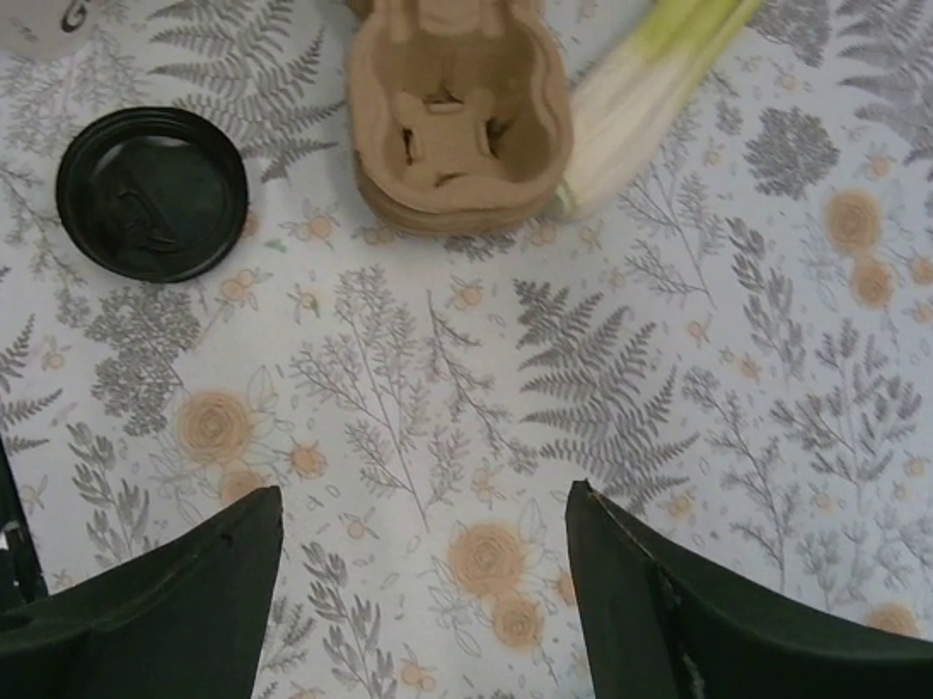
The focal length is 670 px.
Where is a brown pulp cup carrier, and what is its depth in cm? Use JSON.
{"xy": [457, 98], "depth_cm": 35.7}
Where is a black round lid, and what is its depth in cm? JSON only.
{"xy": [150, 188], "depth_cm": 35.4}
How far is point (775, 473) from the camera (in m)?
0.41
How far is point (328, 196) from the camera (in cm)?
38.1
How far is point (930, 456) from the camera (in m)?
0.42
